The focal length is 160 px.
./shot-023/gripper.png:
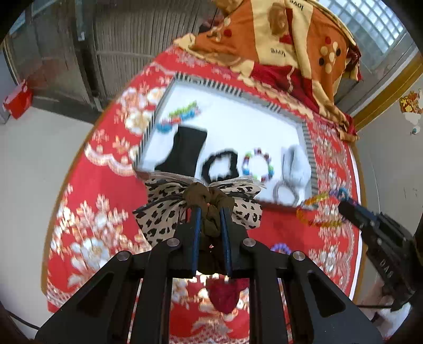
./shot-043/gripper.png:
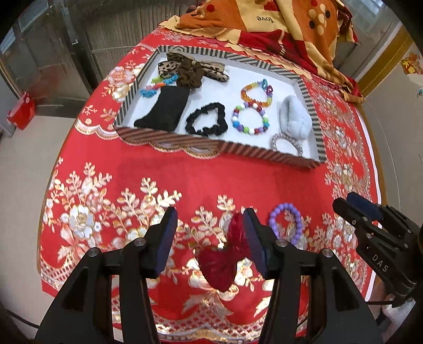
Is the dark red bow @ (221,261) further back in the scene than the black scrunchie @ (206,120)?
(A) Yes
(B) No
B
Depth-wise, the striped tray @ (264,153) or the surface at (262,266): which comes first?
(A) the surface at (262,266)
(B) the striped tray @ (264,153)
A
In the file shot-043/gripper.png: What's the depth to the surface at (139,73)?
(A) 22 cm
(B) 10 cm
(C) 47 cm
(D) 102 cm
A
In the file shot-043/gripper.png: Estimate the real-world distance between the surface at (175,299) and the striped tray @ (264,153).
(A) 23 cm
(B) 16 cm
A
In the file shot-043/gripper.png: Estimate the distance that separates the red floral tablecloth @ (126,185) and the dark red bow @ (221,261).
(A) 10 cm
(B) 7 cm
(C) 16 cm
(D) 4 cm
C
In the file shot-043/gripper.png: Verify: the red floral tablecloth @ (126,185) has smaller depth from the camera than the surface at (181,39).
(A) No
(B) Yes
B
